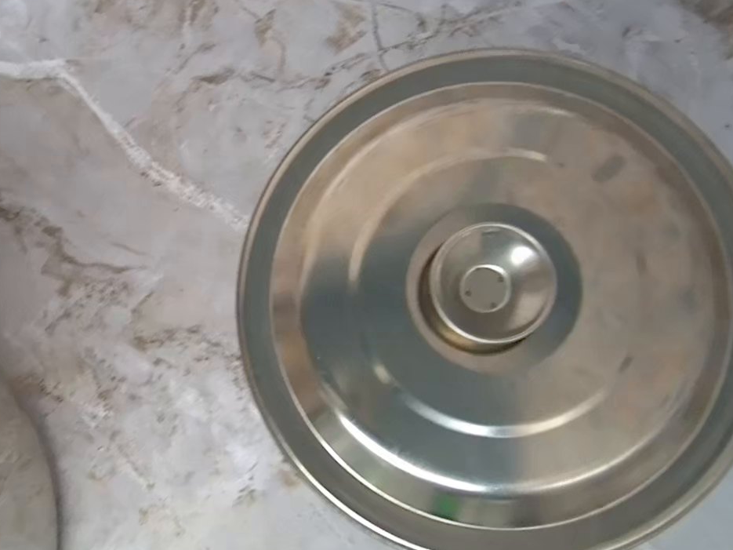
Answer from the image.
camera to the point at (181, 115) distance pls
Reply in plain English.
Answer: 33.2 cm from the camera.
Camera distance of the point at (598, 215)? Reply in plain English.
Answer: 32.8 cm from the camera.
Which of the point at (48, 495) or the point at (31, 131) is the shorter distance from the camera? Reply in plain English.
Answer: the point at (48, 495)
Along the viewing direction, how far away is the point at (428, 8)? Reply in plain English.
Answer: 35.9 cm, roughly.
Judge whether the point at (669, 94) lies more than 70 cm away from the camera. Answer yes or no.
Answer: No.
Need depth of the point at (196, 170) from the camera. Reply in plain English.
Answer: Estimated at 32.4 cm.
